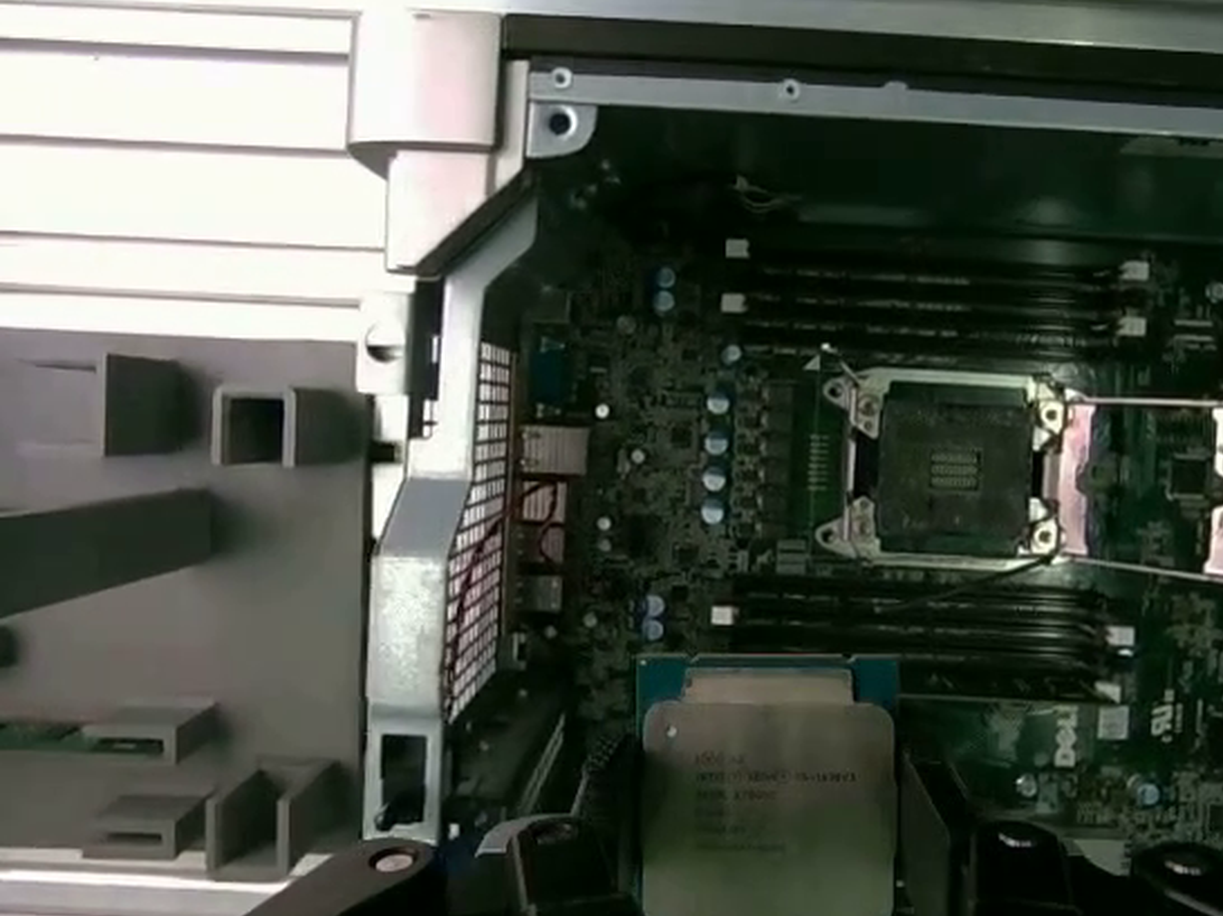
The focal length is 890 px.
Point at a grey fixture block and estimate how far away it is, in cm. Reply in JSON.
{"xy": [81, 549], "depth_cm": 28.3}
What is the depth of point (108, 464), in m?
0.354
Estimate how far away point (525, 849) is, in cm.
10.6
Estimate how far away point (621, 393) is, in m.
0.342
